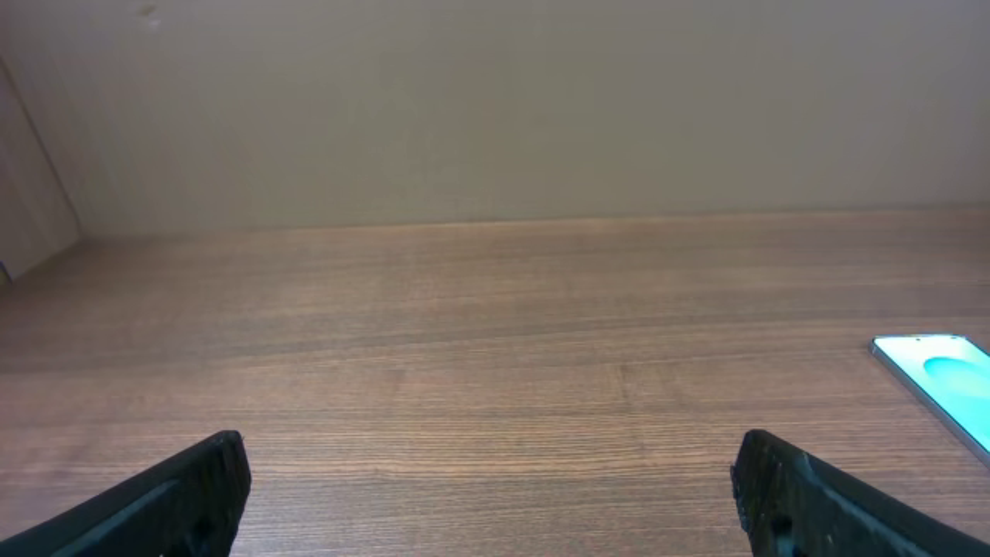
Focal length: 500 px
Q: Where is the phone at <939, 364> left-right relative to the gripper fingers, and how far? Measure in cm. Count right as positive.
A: +31.8
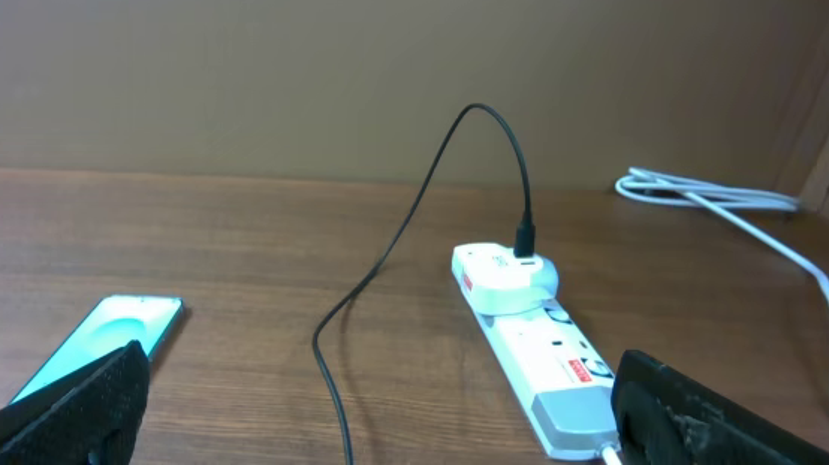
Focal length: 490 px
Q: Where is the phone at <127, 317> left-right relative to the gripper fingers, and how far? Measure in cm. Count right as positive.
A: -19.6
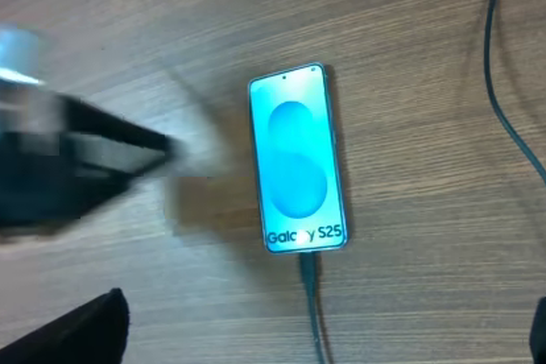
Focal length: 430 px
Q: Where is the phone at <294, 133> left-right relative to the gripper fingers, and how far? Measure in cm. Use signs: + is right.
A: -3.0
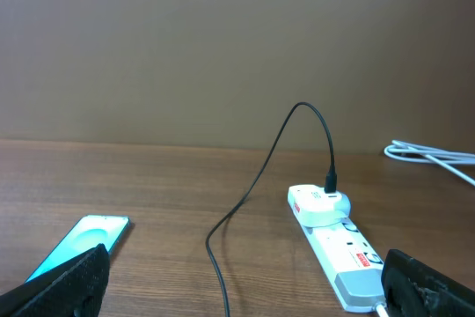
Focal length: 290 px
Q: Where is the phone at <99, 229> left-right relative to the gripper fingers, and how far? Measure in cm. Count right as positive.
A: -19.2
